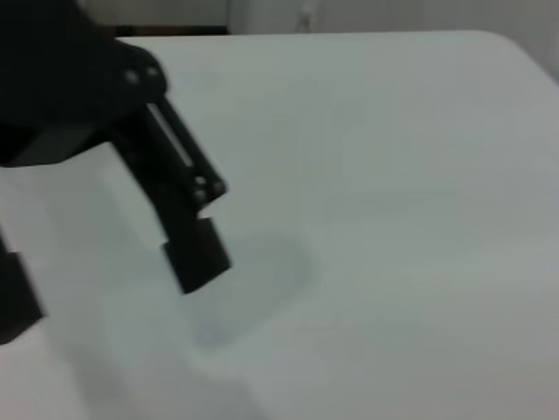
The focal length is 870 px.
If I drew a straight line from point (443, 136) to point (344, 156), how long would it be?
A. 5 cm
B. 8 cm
B.
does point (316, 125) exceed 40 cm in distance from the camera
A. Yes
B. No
A.
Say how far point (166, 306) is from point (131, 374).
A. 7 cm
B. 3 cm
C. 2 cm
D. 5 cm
D.
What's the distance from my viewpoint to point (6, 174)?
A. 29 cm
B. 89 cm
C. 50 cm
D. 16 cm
C.
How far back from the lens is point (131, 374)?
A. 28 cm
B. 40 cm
B.
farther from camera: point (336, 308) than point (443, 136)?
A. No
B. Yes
A.
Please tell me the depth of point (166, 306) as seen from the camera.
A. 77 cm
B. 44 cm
B.
